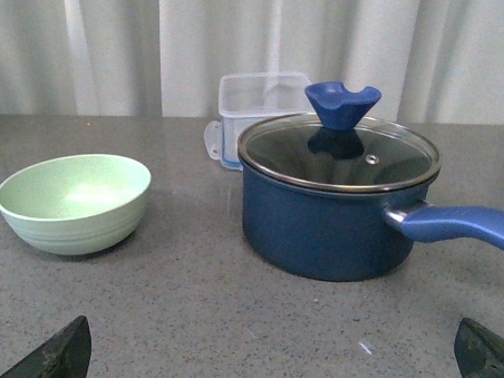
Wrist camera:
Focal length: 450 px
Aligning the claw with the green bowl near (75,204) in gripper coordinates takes 16.6 cm left and 13.6 cm down.
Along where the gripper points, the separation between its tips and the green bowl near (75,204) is 33.0 cm.
